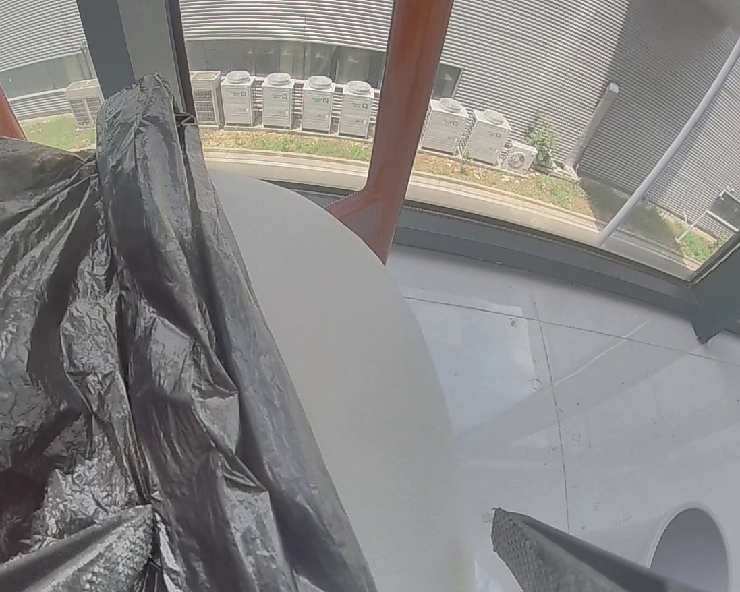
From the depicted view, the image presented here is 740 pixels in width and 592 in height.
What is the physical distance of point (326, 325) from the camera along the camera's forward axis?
0.484ft

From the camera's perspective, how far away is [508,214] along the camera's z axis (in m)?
0.775

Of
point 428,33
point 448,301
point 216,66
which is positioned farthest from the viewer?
point 448,301

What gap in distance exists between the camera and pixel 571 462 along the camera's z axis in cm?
56.1

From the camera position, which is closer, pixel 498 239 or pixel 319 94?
pixel 319 94

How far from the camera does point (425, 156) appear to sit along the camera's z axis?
26.64 inches

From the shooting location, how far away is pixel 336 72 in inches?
21.68

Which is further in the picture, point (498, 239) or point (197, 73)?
point (498, 239)

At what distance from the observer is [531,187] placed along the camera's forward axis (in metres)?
0.717

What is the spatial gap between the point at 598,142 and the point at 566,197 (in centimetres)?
13.8

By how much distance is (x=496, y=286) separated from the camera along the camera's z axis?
2.508 feet

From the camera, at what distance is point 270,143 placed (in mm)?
656

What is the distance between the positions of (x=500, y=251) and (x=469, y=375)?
30.0cm

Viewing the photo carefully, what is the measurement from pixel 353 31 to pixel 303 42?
0.080 metres

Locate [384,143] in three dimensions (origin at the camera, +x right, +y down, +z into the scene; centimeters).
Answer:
(1.1, -9.4, 21.3)

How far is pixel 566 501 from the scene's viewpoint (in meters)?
0.519

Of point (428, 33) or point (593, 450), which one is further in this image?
point (593, 450)

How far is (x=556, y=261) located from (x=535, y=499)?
514 millimetres

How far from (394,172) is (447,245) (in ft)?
1.827

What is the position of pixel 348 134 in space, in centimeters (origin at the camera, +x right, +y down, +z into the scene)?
(-3.4, -30.6, 64.4)

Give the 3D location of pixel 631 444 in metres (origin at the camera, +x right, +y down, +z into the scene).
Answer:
(0.551, 0.283, 0.607)

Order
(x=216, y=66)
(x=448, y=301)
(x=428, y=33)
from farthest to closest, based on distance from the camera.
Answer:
1. (x=448, y=301)
2. (x=216, y=66)
3. (x=428, y=33)

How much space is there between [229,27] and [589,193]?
0.759 metres
